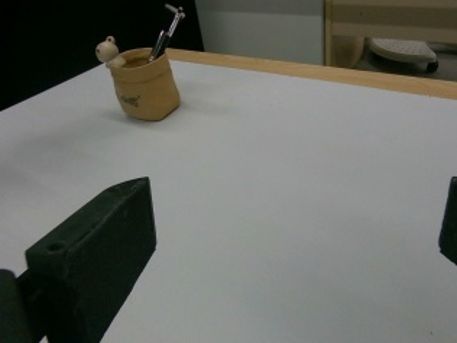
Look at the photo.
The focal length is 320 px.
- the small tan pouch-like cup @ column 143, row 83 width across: 8 centimetres.
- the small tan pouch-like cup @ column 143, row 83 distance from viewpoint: 39 centimetres.
